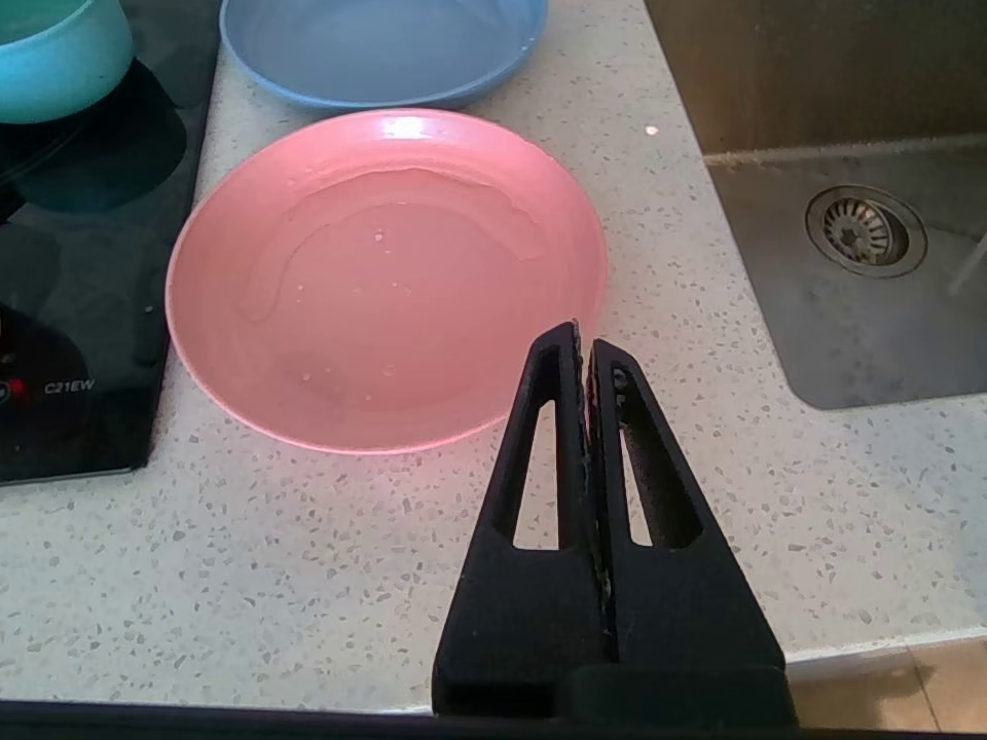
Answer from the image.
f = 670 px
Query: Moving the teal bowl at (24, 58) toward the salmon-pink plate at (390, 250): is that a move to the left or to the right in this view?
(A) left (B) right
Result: (B) right
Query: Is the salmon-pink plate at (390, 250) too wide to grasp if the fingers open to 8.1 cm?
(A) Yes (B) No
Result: (A) Yes
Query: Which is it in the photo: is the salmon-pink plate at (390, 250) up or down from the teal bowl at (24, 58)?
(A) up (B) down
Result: (B) down
